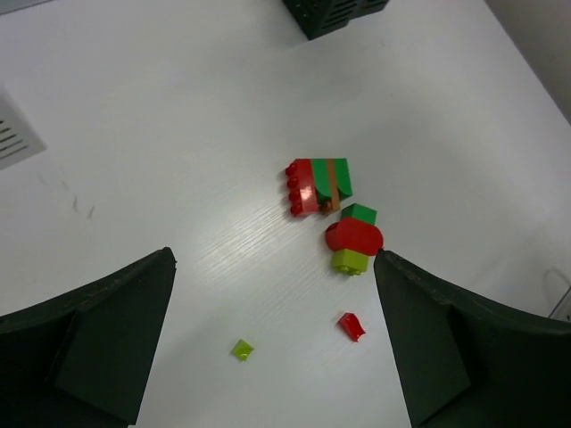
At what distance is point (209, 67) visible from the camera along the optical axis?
429 mm

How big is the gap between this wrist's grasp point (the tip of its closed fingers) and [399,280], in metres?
0.05

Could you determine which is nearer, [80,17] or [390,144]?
[80,17]

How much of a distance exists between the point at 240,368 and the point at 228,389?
22 mm

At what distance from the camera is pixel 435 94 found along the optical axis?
54.1 centimetres

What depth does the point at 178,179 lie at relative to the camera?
388 millimetres

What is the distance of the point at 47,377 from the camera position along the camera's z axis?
72 millimetres

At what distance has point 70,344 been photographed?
7.9cm

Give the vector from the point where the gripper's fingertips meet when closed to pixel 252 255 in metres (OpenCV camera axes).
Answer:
(-0.034, 0.028, 0.246)

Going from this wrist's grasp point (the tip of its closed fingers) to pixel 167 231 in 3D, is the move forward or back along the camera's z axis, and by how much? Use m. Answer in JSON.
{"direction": "forward", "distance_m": 0.223}

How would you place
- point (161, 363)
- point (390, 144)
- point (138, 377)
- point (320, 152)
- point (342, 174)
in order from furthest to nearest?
point (390, 144) > point (320, 152) > point (342, 174) > point (161, 363) > point (138, 377)

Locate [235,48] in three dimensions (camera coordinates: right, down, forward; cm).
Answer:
(-6.9, -21.3, 44.7)

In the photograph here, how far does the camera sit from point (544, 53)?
0.66m

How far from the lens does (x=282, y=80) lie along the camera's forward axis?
0.46 meters

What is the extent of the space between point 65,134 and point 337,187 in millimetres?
300

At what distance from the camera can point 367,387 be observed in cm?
40.4

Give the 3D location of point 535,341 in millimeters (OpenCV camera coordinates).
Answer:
(38, 20, 54)

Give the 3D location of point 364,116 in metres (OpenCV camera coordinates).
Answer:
(0.105, -0.137, 0.488)

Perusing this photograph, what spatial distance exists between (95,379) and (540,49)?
85.9 cm

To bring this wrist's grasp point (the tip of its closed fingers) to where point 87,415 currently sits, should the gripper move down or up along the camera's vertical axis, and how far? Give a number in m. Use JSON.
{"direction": "down", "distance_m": 0.032}

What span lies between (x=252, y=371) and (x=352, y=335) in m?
0.12

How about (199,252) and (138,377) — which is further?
(199,252)

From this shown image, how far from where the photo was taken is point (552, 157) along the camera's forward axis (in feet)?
1.96

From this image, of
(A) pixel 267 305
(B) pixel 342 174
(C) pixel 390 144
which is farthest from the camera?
(C) pixel 390 144

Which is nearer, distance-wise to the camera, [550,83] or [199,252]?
[199,252]

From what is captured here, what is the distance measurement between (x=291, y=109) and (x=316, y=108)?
3.6 centimetres

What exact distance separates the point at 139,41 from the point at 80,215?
21.6 centimetres
